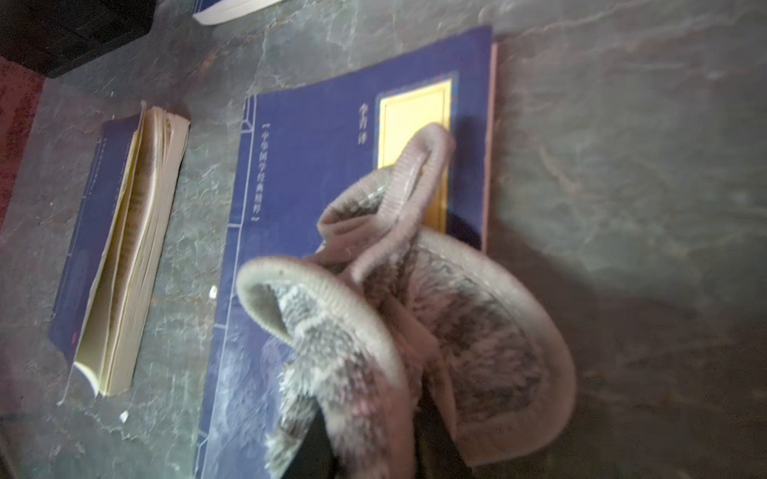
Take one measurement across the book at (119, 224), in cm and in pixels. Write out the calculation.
Real size ≈ 18.7 cm
Opposite edges: (85, 376), (146, 111)
Size in pixels = sqrt((146 - 85)^2 + (376 - 111)^2) = 272 px
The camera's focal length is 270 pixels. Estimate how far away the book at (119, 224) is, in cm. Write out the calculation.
Depth = focal length * real size / size in pixels = 270 * 18.7 / 272 = 18.6 cm
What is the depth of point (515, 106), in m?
0.10
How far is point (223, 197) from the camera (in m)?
0.17
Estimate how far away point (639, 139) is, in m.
0.09
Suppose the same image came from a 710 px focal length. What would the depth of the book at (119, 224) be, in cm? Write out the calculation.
Depth = focal length * real size / size in pixels = 710 * 18.7 / 272 = 48.8 cm
